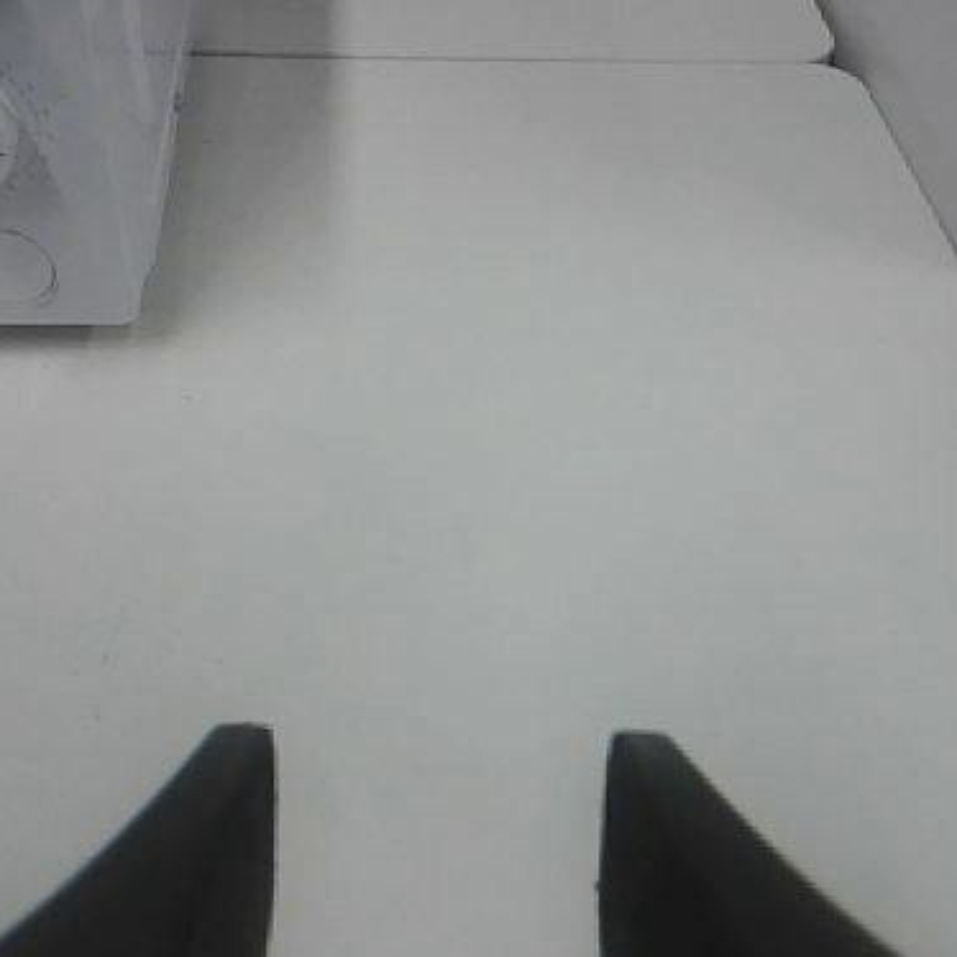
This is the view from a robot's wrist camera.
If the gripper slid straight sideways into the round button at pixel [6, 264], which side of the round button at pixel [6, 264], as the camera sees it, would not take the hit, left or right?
Left.
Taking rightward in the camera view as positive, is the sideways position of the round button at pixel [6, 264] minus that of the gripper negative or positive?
Negative.
